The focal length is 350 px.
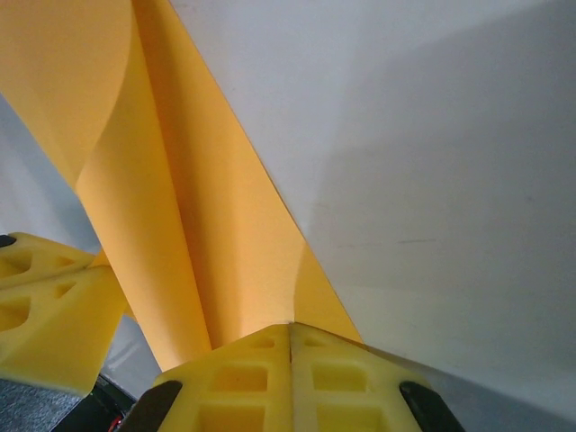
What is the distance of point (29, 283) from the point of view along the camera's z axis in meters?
0.106

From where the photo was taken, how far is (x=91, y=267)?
112mm

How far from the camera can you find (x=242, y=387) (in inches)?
2.88

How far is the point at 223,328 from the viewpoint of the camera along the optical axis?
0.116 metres

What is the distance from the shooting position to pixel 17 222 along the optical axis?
26.9cm

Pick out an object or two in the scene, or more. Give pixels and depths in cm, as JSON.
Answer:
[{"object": "paper", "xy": [180, 207], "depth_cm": 9.2}]

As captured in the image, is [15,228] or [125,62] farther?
[15,228]

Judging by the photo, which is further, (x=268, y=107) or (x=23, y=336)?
(x=23, y=336)

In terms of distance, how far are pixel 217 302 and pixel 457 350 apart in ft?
0.228

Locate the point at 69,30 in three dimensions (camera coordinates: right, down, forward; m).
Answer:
(-0.046, -0.039, 0.074)

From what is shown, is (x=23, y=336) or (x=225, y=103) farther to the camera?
(x=23, y=336)

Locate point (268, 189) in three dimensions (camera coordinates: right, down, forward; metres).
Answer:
(-0.003, -0.005, 0.071)

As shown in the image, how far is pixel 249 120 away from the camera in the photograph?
2.54 inches

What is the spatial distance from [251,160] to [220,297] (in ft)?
0.170

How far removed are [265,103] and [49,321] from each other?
8.7 centimetres

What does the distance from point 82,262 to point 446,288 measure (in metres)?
0.109

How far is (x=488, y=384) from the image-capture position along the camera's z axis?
6.2 centimetres

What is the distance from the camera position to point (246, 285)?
0.094 metres
